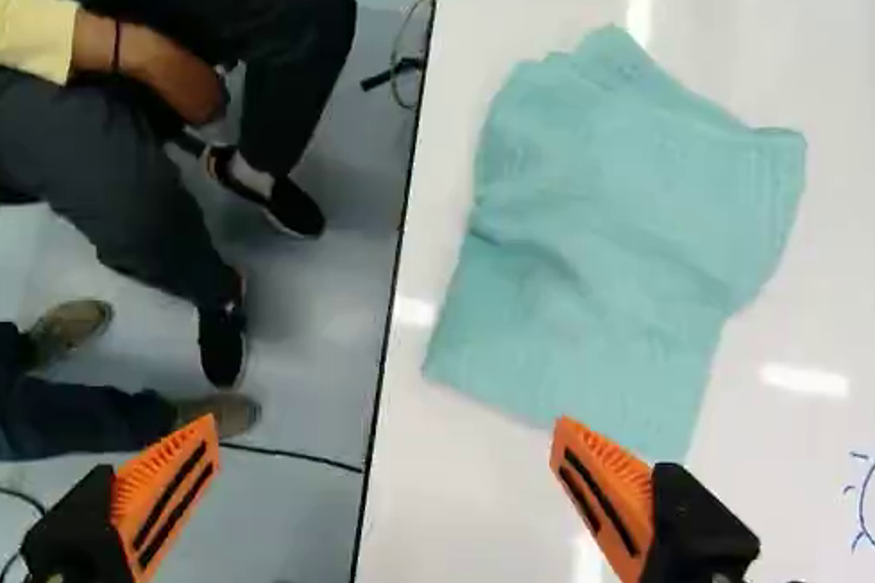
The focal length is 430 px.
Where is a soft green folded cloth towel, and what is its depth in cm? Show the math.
Pixel: (621, 228)
Edges: (474, 181), (746, 303)
Apparent size = sqrt((746 - 474)^2 + (303 - 181)^2) = 298 px
Real size: about 17.4 cm
Depth = focal length * real size / apparent size = 430 * 17.4 / 298 = 25.1 cm
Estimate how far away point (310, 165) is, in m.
1.089
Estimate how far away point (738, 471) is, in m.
0.251
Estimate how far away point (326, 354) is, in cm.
103.3
